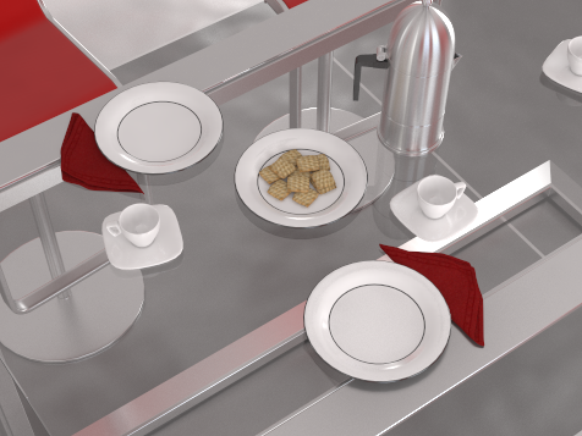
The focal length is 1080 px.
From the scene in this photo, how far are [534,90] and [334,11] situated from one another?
40 centimetres

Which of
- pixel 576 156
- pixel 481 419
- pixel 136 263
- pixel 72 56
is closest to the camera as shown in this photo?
pixel 136 263

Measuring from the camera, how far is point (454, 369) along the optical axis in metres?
1.54

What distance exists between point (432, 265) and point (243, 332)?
0.31 metres

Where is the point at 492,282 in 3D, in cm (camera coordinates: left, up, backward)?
(-30, -10, -164)

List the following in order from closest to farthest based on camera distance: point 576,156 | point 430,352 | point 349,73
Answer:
1. point 430,352
2. point 576,156
3. point 349,73

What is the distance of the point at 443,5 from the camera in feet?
6.72

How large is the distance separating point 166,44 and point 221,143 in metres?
1.72

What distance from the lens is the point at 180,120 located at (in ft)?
6.08

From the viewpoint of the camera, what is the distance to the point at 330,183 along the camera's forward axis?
1749 mm

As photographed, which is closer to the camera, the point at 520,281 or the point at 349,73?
the point at 520,281

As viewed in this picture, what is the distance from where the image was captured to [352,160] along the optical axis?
1.78 m

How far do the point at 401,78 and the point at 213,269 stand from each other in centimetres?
41

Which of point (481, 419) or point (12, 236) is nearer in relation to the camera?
point (12, 236)

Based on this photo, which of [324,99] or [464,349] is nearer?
[464,349]

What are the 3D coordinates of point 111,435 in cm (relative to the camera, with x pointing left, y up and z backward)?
(25, -30, -147)

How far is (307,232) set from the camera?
1.70 metres

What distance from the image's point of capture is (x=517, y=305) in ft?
5.29

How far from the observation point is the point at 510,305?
5.29ft

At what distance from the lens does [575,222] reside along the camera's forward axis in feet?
5.62

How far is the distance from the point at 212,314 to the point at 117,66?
195cm

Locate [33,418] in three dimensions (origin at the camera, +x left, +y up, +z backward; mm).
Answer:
(626, -488, -2614)

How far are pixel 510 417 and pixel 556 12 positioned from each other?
1045 mm
